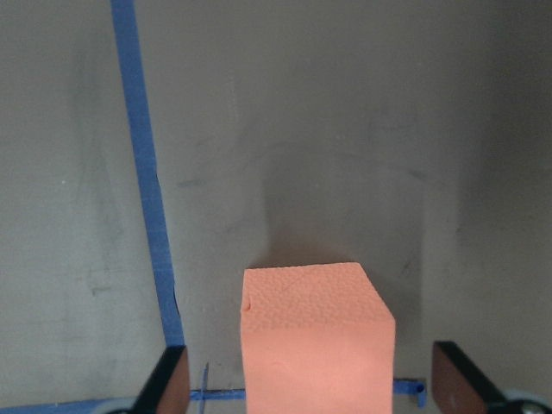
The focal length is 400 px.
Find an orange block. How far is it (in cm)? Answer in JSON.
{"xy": [314, 341], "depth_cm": 15.0}
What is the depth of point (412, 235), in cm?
20.4
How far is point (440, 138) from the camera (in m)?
0.193
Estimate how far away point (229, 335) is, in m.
0.214
